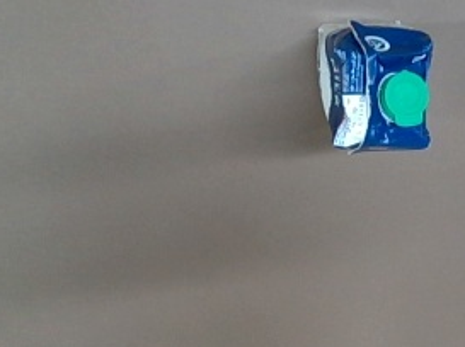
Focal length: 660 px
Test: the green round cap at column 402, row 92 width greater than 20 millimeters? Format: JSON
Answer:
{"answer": true}
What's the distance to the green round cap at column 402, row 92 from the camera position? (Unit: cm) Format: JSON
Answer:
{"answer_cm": 42.0}
